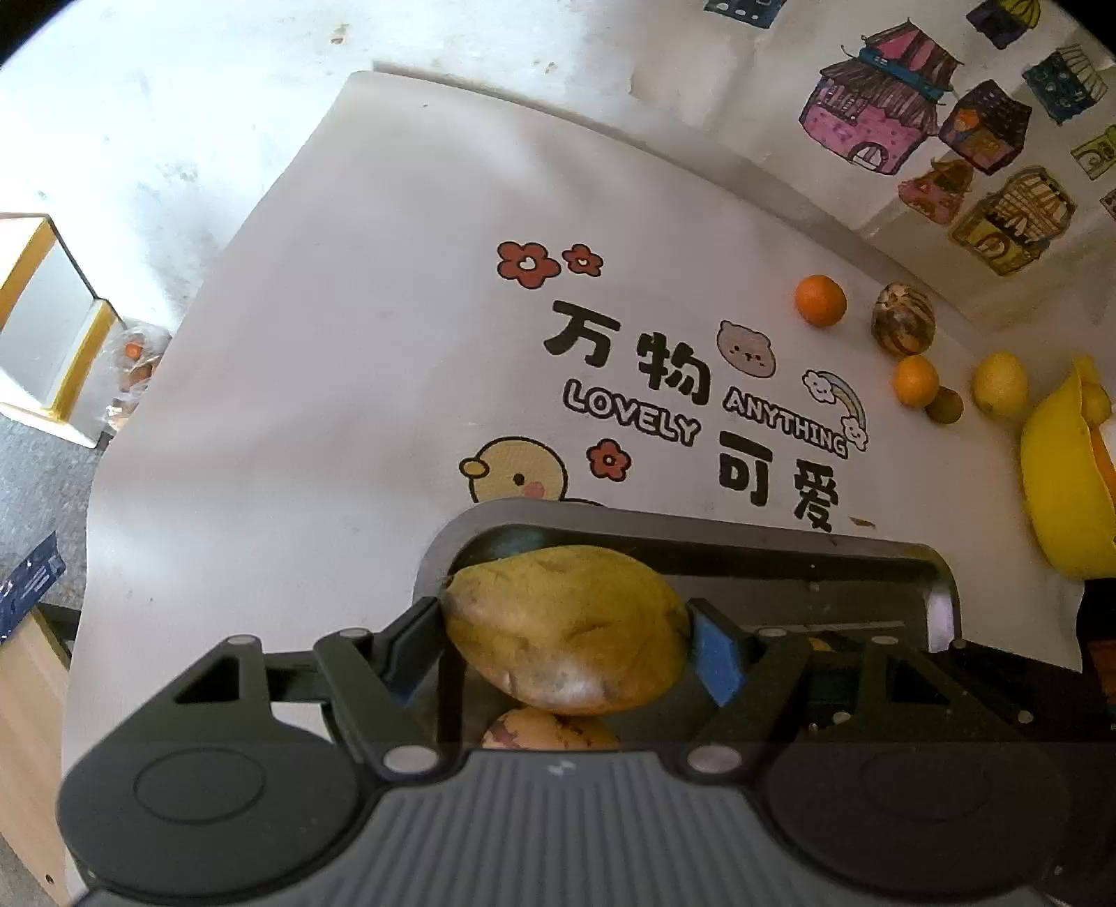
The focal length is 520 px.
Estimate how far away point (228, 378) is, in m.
0.179
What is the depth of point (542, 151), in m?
0.263
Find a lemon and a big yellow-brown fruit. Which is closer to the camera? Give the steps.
Lemon: pixel (1001, 376), depth ~ 30.7 cm
Big yellow-brown fruit: pixel (571, 628), depth ~ 13.2 cm
Compare the depths: 13.2 < 30.7
Closer to the camera: big yellow-brown fruit
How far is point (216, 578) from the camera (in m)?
0.157
